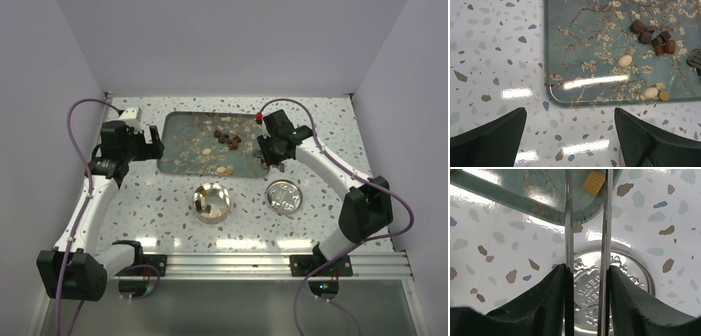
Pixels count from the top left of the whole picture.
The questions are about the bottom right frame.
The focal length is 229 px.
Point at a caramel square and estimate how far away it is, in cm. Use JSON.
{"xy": [594, 183], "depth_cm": 22.5}
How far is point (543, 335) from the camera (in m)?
0.07
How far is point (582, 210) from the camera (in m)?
0.25
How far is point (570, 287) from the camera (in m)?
0.14
